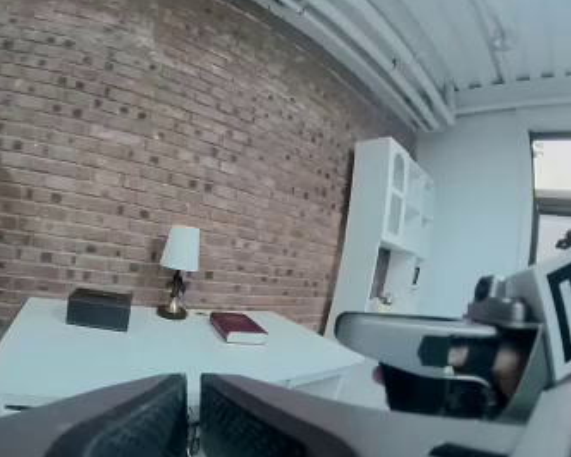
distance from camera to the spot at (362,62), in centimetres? 179.8 cm.
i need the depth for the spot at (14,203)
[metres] 0.576 m.
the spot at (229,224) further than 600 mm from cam Yep.
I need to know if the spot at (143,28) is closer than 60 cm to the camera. Nope.
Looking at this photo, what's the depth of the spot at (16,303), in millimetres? 578 mm.
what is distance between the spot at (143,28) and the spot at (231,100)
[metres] 0.532 m.
